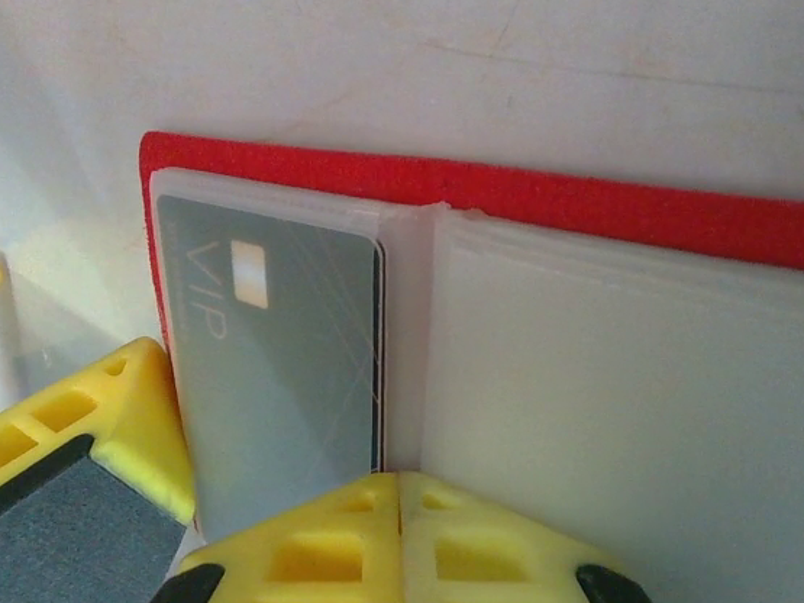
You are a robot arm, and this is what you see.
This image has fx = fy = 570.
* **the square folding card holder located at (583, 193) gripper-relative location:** Right by 21 mm, then up by 53 mm, then back by 3 mm.
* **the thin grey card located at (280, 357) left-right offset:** Left by 21 mm.
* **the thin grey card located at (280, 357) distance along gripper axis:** 16 mm.
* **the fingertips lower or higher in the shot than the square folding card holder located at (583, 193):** Lower.
